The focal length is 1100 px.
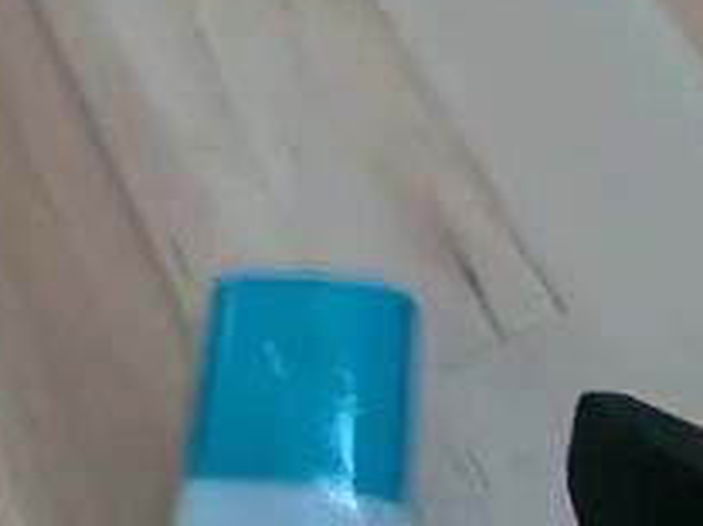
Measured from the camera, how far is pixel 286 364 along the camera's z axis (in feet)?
0.453

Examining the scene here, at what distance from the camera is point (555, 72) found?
0.636 feet

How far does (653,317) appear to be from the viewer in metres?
0.178

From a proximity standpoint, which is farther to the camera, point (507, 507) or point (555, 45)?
point (555, 45)

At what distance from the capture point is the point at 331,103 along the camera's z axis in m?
0.187

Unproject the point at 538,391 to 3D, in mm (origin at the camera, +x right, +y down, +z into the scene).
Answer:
(27, 19, 171)

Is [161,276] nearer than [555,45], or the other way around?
[161,276]

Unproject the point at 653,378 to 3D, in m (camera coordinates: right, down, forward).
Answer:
(0.044, 0.017, 0.174)

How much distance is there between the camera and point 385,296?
0.144 metres

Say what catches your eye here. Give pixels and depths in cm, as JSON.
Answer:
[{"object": "light-blue plug", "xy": [310, 385], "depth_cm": 13.7}]

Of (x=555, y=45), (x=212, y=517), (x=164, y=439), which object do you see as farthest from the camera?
(x=555, y=45)

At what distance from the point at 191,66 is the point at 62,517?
0.258 ft

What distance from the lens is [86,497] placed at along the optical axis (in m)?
0.158

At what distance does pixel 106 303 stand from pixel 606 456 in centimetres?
8.9

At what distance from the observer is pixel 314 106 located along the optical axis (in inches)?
7.35

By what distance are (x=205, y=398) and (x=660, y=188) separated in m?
0.088

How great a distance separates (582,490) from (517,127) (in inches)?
3.52

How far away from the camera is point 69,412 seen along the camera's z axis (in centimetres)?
16.2
